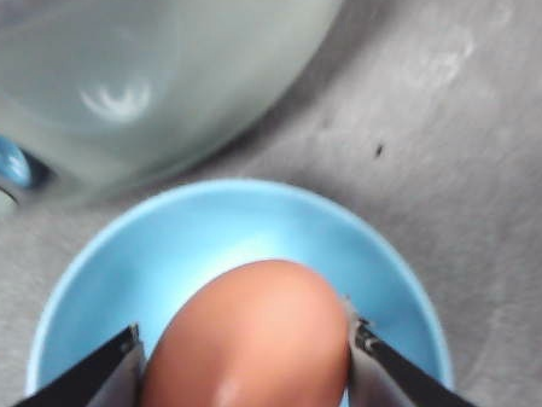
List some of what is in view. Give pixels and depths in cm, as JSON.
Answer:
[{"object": "plate", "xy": [92, 295], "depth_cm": 17.6}, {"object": "egg", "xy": [246, 381], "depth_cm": 10.4}]

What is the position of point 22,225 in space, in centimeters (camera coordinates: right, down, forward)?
(-10.3, 0.9, 22.2)

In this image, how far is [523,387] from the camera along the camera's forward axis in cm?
20.5

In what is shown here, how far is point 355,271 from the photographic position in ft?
0.59

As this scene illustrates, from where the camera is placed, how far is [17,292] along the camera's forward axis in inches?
8.50

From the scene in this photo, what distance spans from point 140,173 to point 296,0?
0.07m

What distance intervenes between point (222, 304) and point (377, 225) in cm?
11.8

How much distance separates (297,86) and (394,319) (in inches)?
4.27

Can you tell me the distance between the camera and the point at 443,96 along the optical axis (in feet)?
0.76

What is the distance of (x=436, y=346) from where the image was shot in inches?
6.18

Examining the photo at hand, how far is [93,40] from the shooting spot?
4.36 inches

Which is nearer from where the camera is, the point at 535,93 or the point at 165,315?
the point at 165,315

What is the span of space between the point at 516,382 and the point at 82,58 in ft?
0.61

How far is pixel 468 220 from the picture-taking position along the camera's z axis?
219 mm

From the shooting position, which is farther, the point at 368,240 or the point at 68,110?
the point at 368,240

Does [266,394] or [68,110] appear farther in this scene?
[68,110]

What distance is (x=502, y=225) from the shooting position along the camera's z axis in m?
0.22

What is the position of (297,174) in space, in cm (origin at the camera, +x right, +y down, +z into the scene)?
(1.1, -1.2, 22.4)
